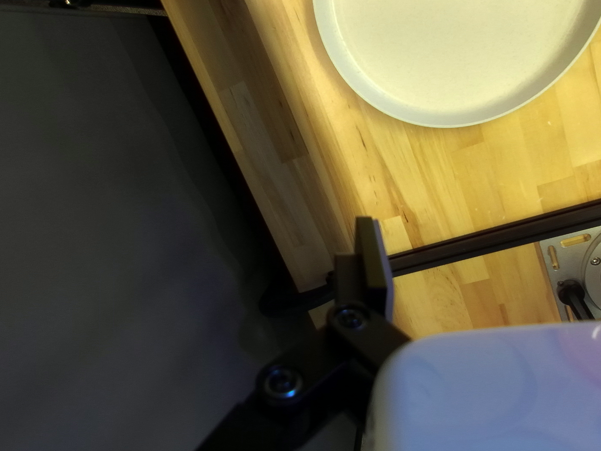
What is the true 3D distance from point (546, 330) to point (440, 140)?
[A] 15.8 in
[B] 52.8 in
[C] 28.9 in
[A]
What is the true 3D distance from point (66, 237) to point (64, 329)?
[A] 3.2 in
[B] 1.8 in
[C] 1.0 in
[A]
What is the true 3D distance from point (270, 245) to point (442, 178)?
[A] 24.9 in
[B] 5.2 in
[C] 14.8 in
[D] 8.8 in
[D]
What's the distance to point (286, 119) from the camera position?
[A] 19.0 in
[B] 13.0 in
[A]
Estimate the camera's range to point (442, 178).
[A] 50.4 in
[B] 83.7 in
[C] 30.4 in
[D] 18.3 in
[D]
